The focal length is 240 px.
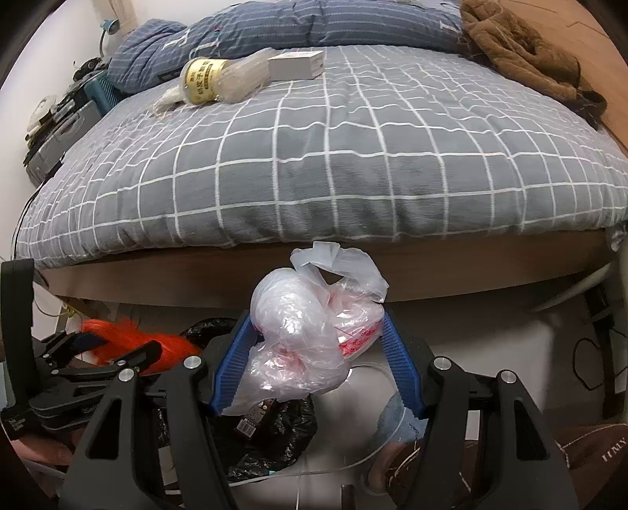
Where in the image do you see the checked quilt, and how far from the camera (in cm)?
[333, 157], 17.7 cm

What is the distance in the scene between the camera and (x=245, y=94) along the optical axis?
265 mm

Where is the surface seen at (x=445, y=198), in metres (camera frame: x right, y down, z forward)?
(0.102, -0.047, 0.175)

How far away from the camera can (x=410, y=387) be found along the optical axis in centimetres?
6.8

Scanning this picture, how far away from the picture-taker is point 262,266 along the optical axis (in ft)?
0.900

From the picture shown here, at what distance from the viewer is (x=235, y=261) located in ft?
0.868

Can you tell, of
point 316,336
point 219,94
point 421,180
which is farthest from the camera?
point 219,94

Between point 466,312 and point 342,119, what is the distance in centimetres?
62.0

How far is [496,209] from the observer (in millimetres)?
172

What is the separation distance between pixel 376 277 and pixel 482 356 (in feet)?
2.080

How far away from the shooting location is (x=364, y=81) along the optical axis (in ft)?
0.914

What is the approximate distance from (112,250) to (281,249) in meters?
0.215

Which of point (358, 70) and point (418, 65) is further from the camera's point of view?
point (418, 65)

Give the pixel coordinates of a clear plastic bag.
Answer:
(310, 329)

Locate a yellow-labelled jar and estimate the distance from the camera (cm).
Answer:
(204, 80), 25.2 cm

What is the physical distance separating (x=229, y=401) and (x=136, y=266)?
31.3cm

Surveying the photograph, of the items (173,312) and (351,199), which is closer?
(351,199)

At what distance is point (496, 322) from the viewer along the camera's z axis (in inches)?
21.60

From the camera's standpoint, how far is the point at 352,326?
9.5 centimetres

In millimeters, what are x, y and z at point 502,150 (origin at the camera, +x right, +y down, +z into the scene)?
(182, -105, 172)
